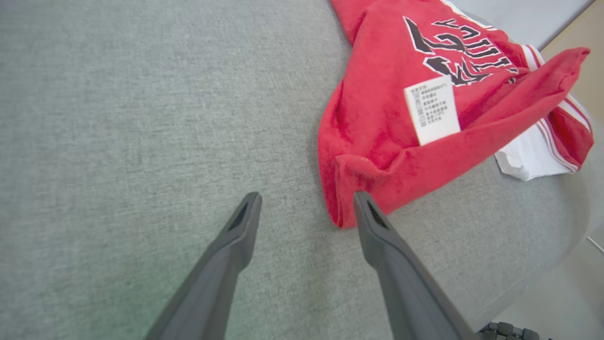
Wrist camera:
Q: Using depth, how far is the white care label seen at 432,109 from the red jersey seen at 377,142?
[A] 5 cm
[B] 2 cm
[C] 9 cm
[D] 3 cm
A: D
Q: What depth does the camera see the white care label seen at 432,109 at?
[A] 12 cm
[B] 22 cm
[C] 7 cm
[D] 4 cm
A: A
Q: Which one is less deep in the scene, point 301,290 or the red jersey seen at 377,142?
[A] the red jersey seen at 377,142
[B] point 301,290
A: B
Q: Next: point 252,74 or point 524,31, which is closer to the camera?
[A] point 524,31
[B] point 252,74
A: B
